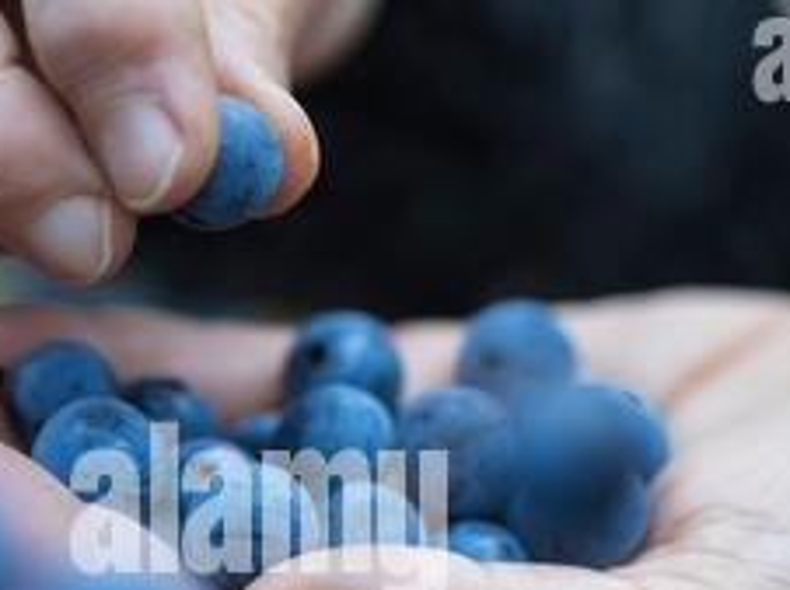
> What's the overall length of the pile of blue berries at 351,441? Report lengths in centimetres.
Roughly 7.5cm.
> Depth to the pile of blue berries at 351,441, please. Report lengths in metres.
Roughly 0.366m.
